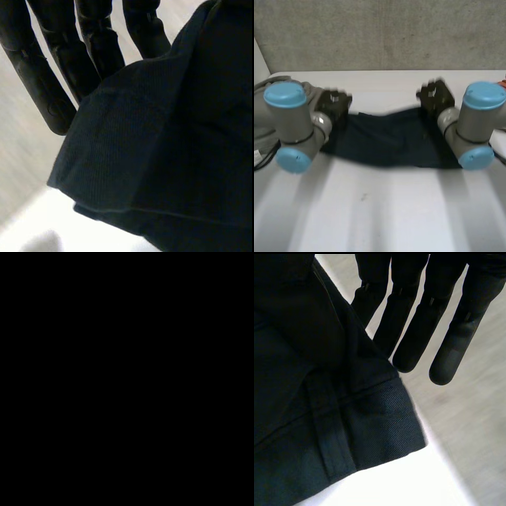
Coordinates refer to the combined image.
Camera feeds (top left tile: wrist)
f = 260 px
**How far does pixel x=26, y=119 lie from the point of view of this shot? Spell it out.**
fifty-one centimetres

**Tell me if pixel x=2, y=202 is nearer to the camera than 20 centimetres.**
no

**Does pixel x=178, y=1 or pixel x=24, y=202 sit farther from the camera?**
pixel x=178, y=1

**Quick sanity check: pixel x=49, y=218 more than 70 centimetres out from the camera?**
no

